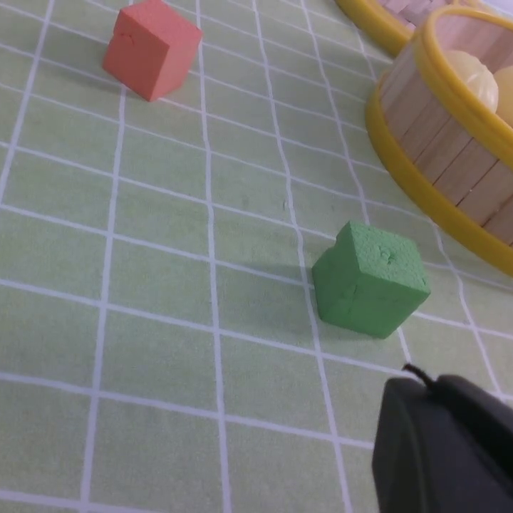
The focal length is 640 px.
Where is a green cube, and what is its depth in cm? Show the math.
Location: (372, 287)
Endpoints: (315, 263), (426, 299)
Size in the image = sqrt((426 - 315)^2 + (299 - 263)^2) = 117 px
True size ≈ 5.1 cm
Distance = focal length * true size / size in the image = 640 * 5.1 / 117 = 27.9 cm
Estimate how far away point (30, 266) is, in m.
0.247
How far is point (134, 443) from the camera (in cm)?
21.4
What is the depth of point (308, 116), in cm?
41.0
